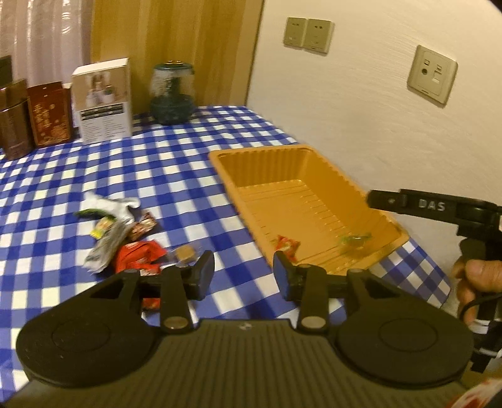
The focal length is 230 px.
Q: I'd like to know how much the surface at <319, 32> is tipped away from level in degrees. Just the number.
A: 88
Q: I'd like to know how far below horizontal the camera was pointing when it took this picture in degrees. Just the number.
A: 40
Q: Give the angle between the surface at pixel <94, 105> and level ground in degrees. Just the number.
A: 90
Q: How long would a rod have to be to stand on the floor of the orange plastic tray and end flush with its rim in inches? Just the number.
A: 2.5
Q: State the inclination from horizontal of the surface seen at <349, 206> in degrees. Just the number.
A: 78
